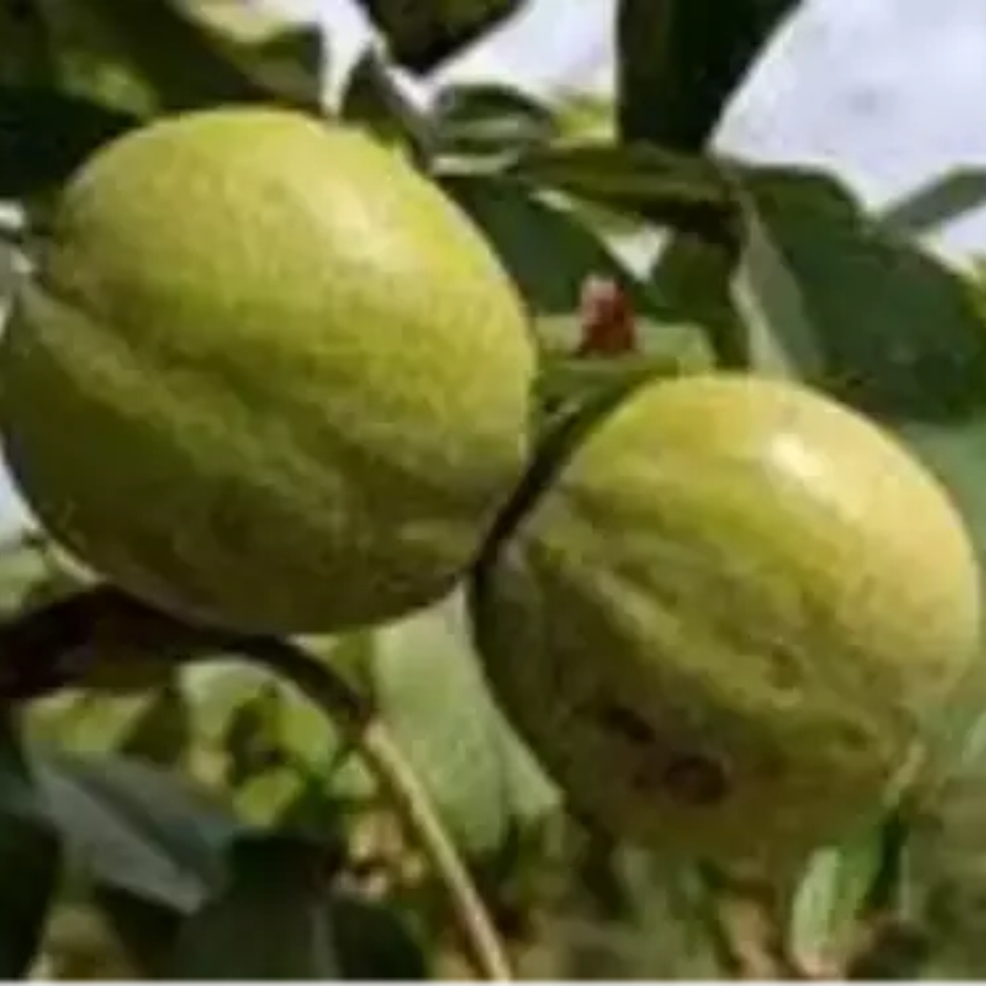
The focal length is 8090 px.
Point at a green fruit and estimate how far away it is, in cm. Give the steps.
Position in the image: (268, 376)
Edge pixels: (51, 218), (485, 535)
Apparent size = √((485 - 51)² + (535 - 218)²) = 537 px
True size ≈ 4.8 cm
Distance = focal length × true size / apparent size = 8090 × 4.8 / 537 = 72.3 cm
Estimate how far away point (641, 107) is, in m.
0.817
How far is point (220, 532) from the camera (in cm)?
71.2
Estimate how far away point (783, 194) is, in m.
0.791
